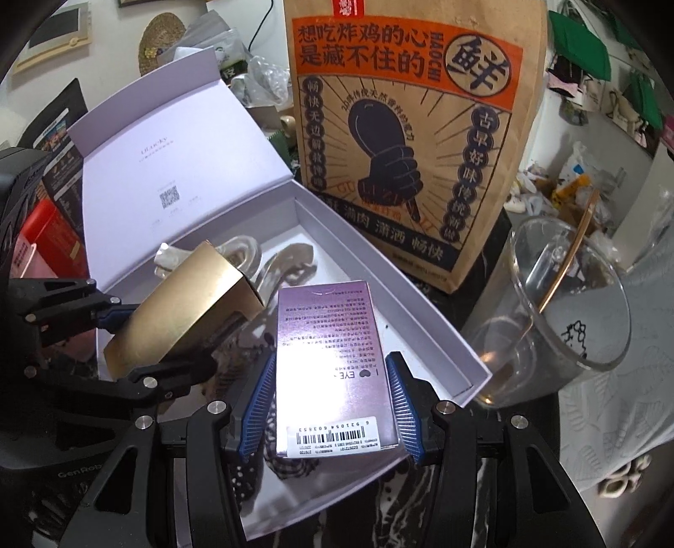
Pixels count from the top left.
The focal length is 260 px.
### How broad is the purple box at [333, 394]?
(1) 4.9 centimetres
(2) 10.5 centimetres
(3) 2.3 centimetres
1

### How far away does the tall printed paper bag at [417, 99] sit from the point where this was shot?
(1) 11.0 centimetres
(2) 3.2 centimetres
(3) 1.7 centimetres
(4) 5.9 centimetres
1

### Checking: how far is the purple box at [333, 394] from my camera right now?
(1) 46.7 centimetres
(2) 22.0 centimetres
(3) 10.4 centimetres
3

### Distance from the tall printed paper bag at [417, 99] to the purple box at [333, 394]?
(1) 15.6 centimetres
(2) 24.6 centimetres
1

